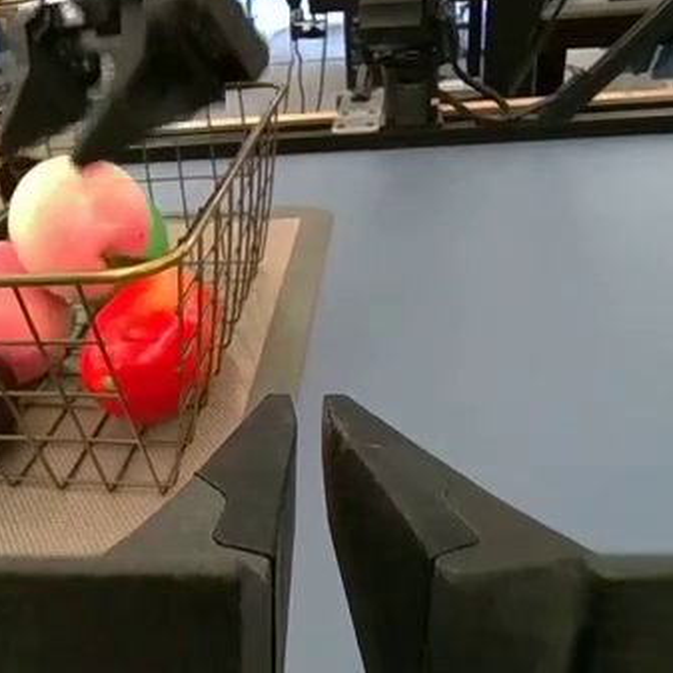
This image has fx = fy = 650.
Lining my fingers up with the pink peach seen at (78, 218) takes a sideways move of 10.1cm to the left.
